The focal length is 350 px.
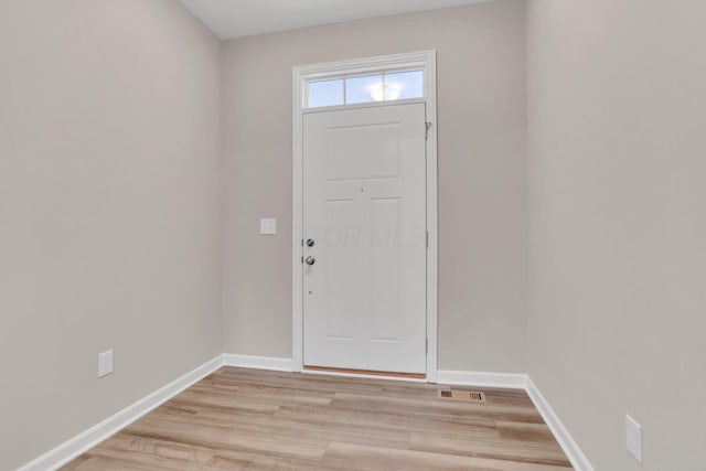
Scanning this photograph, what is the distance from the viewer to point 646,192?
1.14 meters

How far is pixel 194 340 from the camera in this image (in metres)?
2.69

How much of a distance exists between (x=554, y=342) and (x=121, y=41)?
308 cm

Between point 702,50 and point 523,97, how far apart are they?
67.7 inches

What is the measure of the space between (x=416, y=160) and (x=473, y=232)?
0.70 meters

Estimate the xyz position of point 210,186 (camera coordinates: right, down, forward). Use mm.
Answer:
(-1192, -405, 2889)

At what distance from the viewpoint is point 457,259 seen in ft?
8.59

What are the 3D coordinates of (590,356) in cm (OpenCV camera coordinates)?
(105, 54, 153)

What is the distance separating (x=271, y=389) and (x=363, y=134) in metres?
2.06

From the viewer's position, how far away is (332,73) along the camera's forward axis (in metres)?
2.84

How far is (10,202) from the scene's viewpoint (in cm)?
149

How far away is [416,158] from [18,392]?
2.60 meters

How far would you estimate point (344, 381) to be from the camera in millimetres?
2654

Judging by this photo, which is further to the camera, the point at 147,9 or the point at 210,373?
the point at 210,373

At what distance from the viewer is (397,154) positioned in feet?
8.82

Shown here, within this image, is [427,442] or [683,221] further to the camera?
[427,442]

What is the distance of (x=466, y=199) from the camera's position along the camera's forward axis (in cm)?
260

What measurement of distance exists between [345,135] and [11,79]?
1.92m

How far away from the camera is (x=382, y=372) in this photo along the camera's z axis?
2727 mm

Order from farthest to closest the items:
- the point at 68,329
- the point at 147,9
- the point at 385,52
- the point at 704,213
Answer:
the point at 385,52 > the point at 147,9 > the point at 68,329 > the point at 704,213

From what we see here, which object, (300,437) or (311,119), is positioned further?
(311,119)

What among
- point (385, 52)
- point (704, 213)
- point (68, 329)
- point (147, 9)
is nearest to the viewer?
point (704, 213)

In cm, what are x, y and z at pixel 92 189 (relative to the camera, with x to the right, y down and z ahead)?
(-141, -25, 187)
